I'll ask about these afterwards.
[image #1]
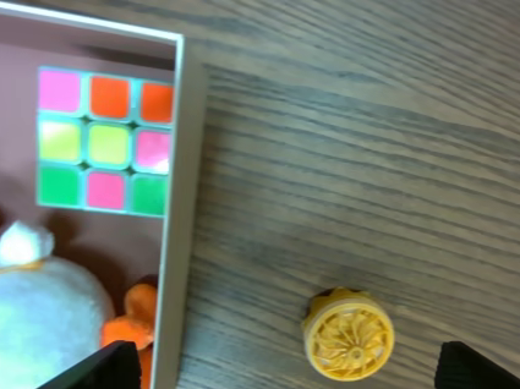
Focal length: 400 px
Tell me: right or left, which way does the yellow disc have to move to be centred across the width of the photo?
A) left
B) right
A
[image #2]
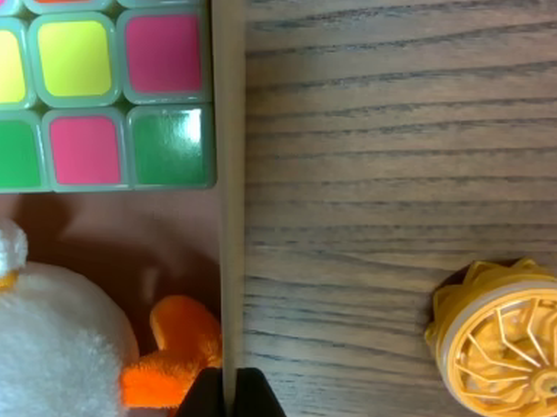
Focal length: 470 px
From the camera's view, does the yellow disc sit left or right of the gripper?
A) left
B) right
B
